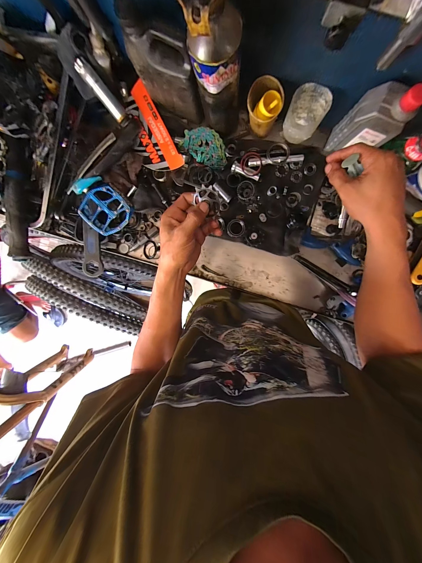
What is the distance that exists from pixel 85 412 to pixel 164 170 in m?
0.512

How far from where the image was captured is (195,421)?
0.645 feet

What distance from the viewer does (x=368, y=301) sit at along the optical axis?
0.329 meters

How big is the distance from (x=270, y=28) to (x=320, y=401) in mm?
591

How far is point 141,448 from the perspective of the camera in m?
0.186

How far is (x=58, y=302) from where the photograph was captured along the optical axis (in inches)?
29.89

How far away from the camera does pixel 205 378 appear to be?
0.249m

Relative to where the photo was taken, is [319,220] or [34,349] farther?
[34,349]

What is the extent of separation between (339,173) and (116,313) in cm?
81.1

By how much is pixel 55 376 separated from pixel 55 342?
0.800 meters

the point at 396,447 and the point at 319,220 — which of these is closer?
the point at 396,447

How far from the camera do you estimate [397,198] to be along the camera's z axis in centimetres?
26.6

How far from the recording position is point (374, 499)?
138 mm

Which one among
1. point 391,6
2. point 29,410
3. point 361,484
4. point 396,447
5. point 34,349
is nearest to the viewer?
point 361,484

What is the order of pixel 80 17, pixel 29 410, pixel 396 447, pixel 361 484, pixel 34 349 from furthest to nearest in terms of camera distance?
pixel 34 349
pixel 29 410
pixel 80 17
pixel 396 447
pixel 361 484

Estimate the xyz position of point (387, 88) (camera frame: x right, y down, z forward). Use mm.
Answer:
(285, -312, 326)

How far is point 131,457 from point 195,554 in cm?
8.4

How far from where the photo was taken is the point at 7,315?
104.7cm

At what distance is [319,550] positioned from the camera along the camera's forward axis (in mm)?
118

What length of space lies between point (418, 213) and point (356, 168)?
298 millimetres

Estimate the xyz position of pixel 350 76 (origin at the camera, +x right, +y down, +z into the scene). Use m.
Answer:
(0.239, -0.351, 0.345)

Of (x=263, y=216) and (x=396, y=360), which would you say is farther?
(x=263, y=216)

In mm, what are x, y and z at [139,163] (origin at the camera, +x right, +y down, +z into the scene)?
(-175, -290, 496)
